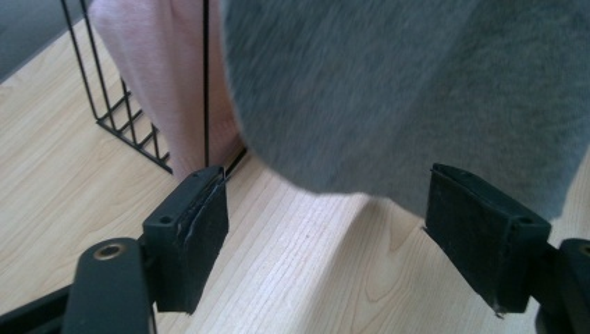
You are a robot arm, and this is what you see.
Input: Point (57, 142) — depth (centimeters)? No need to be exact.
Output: Its depth is about 31 centimeters.
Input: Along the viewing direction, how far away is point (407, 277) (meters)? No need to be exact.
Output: Around 0.23 meters.
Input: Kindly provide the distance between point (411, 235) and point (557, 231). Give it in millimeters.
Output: It comes to 116 millimeters.
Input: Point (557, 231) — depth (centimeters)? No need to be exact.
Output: I'd say 24 centimeters.
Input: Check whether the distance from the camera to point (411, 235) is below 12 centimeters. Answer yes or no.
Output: No
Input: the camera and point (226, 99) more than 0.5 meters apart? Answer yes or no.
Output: No
